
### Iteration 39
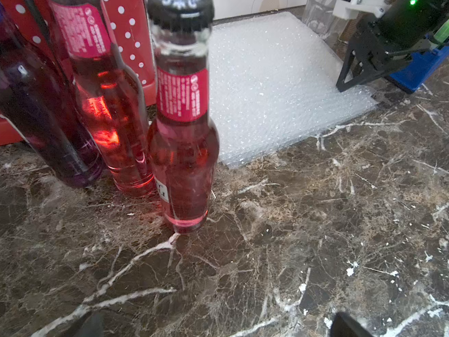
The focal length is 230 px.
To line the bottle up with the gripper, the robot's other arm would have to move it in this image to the right.
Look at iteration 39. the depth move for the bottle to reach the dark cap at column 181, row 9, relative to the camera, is closer

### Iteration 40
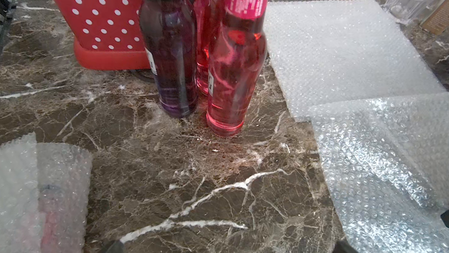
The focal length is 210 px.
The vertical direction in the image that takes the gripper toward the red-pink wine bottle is up.
